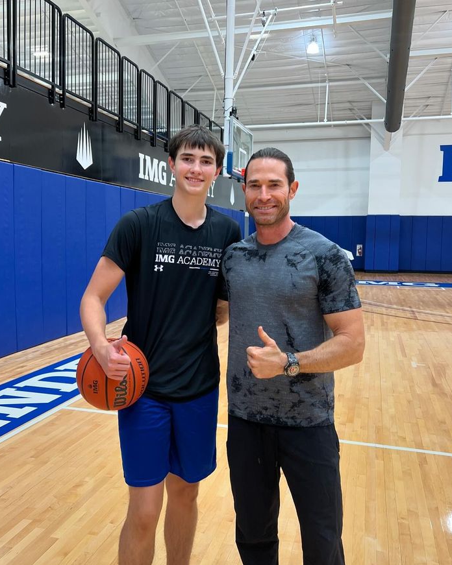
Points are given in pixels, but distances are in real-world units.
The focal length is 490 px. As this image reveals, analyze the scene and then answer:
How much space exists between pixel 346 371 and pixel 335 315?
4.42 m

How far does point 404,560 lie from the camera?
7.69ft

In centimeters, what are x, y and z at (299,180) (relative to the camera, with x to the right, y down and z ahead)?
(292, -407, 1965)

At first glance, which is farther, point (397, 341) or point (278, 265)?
point (397, 341)

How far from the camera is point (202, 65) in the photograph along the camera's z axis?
15651 millimetres

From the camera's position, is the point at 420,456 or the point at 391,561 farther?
the point at 420,456

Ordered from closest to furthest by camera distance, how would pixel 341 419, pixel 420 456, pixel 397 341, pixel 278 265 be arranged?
pixel 278 265
pixel 420 456
pixel 341 419
pixel 397 341

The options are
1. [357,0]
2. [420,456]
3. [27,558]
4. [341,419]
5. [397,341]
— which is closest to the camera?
[27,558]

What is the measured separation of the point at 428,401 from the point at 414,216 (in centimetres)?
1607

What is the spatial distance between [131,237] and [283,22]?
1159cm

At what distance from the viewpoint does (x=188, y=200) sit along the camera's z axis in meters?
1.80

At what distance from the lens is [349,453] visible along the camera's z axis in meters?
3.59

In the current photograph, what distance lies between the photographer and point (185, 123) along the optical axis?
11246 millimetres

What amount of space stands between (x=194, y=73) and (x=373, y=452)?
1505 centimetres

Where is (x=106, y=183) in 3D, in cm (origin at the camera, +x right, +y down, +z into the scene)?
(-190, -157, 780)

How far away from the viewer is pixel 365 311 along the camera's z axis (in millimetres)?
10264

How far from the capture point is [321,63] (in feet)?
48.9

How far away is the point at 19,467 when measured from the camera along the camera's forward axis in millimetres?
3181

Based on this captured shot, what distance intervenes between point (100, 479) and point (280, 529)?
1164 millimetres

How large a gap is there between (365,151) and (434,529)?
1877 centimetres

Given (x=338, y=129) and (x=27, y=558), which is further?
(x=338, y=129)

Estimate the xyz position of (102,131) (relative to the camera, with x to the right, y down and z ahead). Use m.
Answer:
(-1.90, -2.32, 7.55)

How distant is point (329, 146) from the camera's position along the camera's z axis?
65.5 feet
